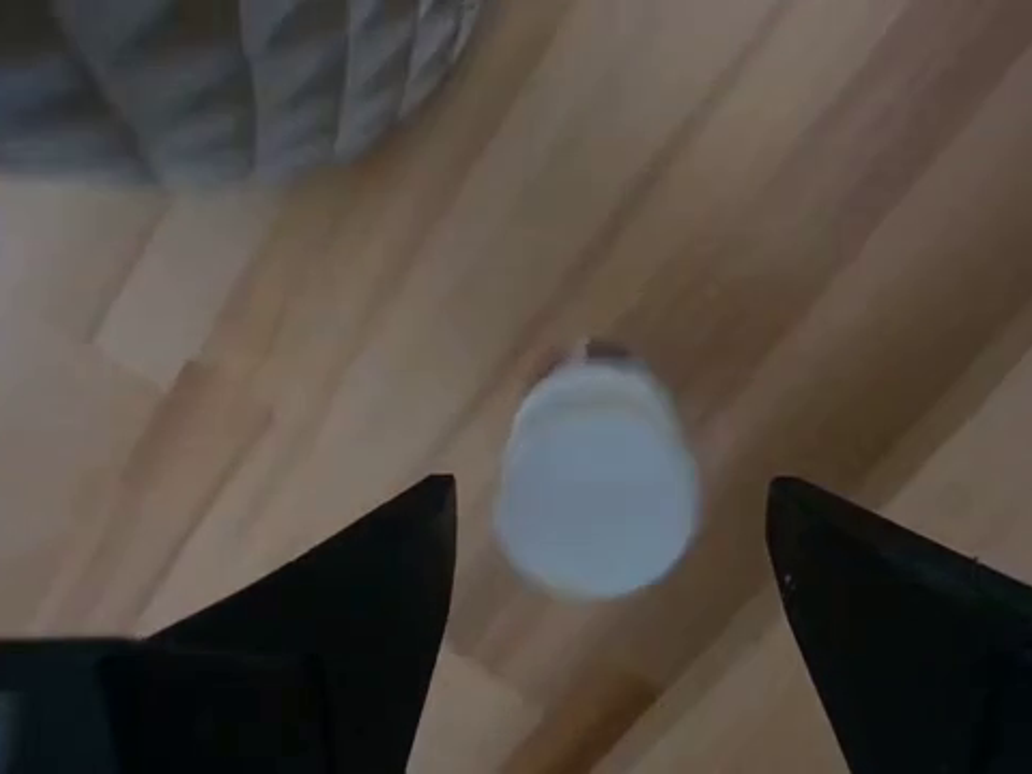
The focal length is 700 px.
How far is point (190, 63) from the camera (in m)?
0.08
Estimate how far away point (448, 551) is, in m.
0.10
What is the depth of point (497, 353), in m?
0.18
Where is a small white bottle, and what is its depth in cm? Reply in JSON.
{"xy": [596, 506], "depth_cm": 11.4}
